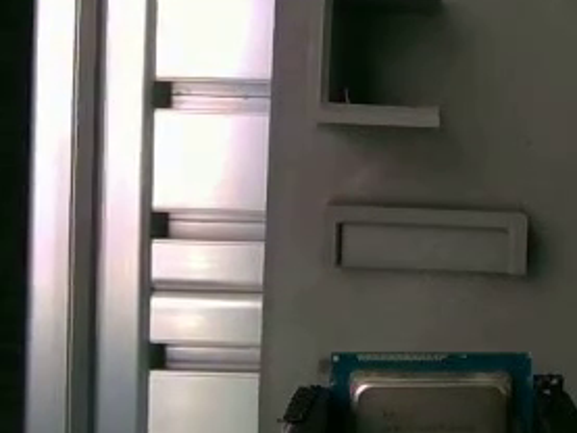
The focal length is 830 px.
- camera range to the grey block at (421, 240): 23.4 centimeters
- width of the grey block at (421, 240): 1.8 centimeters
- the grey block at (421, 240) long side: 5.5 centimeters
